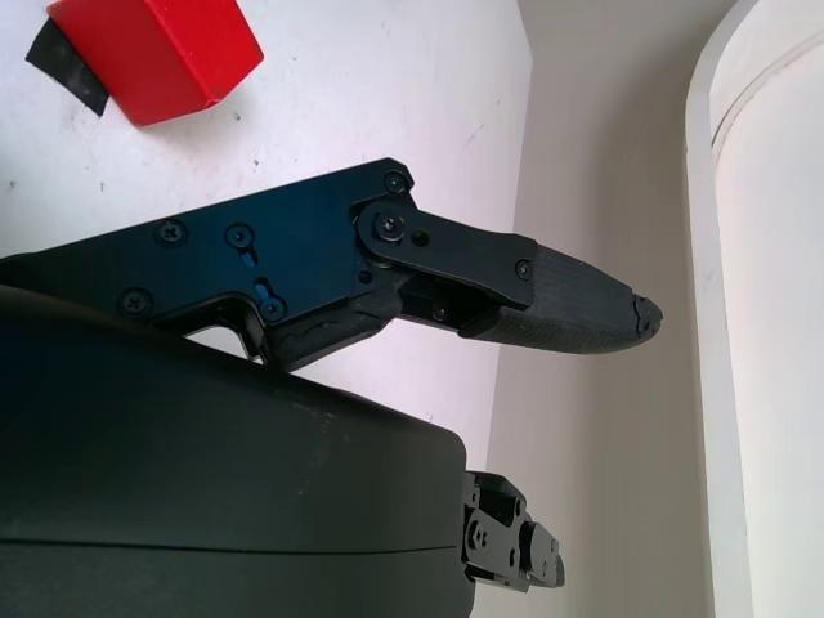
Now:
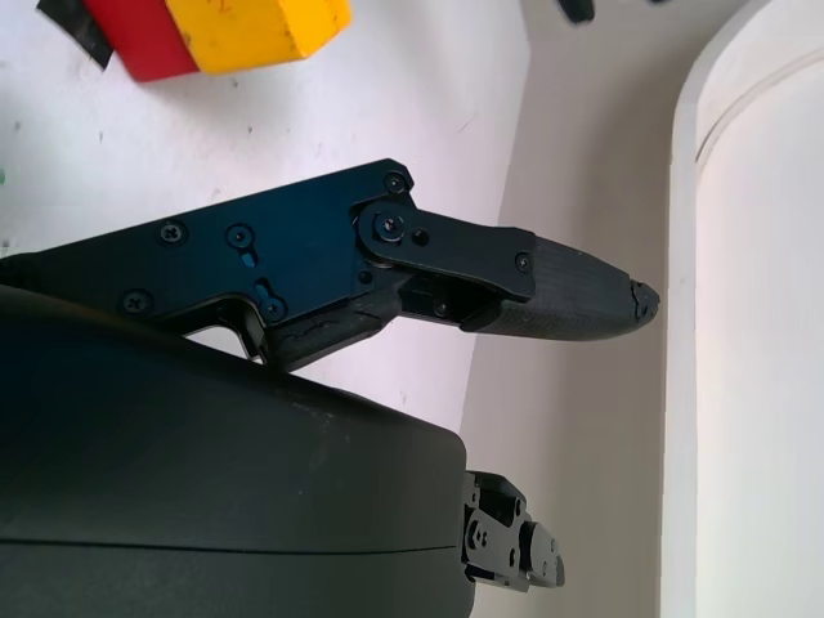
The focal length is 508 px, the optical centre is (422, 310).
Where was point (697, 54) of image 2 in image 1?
[703, 41]
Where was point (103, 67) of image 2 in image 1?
[99, 114]
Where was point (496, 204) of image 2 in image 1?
[508, 216]
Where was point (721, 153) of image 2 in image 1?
[737, 141]
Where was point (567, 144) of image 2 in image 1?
[576, 144]
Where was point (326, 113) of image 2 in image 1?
[333, 137]
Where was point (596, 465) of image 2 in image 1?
[633, 473]
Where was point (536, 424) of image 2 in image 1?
[566, 434]
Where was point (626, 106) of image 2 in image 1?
[634, 100]
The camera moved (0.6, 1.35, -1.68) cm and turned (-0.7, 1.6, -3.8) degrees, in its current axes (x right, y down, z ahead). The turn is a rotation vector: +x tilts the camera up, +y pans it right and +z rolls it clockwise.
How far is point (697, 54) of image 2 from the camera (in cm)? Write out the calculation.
Same point in image 1: (703, 41)
Lens distortion: small
With the camera's turn undone = (703, 41) rotated by (0.7, -1.6, 3.8) degrees = (704, 56)
Shift in x = 704 - 697 = 7 px, too small to triangulate
Estimated depth: about 109.1 cm
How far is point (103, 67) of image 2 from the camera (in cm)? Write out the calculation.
Same point in image 1: (99, 114)
Lens distortion: small
With the camera's turn undone = (99, 114) rotated by (0.7, -1.6, 3.8) degrees = (91, 81)
Shift in y = 81 - 67 = 14 px
Pixels from centre = 81 - 310 = -229 px
Depth = (focal length * move down - pixels from centre * move ahead) / shift = (508 * 1.35 - (-229) * (-1.68)) / 14 = (685.8 - 384.72) / 14 = 301.08 / 14 = 21.5 cm
